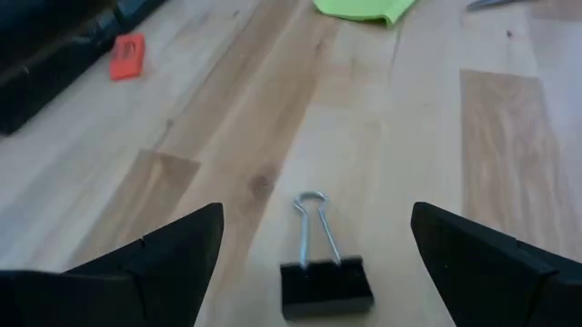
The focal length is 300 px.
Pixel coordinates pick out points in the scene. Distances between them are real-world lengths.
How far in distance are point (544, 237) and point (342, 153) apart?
0.313 feet

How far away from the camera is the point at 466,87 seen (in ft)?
0.60

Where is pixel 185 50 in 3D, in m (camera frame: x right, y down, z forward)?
(-0.085, -0.091, 0.229)

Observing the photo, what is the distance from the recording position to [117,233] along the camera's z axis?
0.14 meters

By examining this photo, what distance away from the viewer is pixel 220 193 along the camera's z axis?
5.83 inches

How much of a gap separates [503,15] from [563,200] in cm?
17.1

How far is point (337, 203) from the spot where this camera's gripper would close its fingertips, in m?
0.03

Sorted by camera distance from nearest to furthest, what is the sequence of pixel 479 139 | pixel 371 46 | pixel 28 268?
pixel 28 268 → pixel 479 139 → pixel 371 46

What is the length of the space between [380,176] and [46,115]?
0.705 feet

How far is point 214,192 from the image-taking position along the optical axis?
0.15 m

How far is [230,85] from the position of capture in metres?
0.20

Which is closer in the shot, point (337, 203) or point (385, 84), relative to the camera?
point (337, 203)

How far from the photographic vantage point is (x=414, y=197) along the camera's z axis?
140mm

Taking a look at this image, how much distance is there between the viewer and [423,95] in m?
0.18

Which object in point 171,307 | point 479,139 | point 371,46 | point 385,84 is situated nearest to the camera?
point 171,307

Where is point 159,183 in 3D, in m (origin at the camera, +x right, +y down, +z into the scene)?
(-0.070, 0.009, 0.154)

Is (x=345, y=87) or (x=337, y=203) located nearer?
(x=337, y=203)

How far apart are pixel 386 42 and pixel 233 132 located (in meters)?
0.14

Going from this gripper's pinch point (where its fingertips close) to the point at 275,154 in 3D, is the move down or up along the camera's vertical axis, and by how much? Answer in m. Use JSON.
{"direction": "up", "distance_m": 0.026}

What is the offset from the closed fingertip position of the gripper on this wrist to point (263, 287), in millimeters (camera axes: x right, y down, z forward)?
(-22, 30, 10)

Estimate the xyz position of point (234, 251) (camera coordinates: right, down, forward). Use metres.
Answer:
(-0.026, 0.037, 0.130)

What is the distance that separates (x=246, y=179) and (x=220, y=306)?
0.06 metres

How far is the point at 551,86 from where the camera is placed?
0.587 ft

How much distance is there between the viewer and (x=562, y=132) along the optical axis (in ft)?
0.52

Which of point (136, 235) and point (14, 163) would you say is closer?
point (136, 235)

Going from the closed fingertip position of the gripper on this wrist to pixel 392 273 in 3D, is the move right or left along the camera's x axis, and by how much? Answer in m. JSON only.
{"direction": "right", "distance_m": 0.030}

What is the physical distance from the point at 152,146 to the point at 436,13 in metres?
0.24
